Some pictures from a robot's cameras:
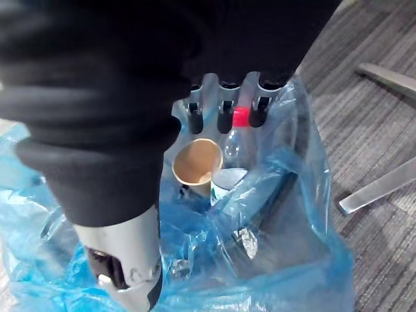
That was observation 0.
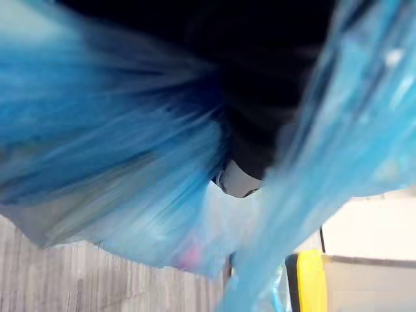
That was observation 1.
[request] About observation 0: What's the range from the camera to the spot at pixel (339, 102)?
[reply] Somewhere near 41.2 cm.
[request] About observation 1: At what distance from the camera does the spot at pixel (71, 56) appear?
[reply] About 6.6 cm from the camera.
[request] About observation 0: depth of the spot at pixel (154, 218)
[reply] It's about 6.7 cm away.
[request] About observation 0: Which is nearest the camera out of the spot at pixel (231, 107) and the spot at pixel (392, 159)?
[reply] Should be the spot at pixel (231, 107).
